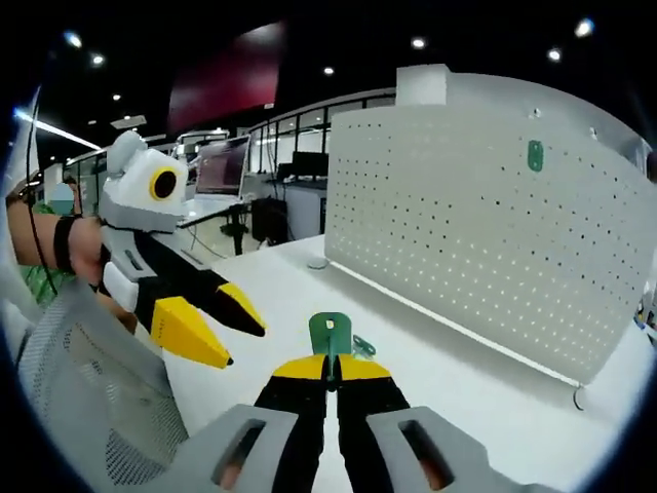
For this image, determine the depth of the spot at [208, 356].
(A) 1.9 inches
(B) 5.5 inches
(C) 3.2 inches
C
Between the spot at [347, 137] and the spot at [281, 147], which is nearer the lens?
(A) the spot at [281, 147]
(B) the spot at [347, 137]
B
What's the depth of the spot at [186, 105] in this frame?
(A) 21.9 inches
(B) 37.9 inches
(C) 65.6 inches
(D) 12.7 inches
A
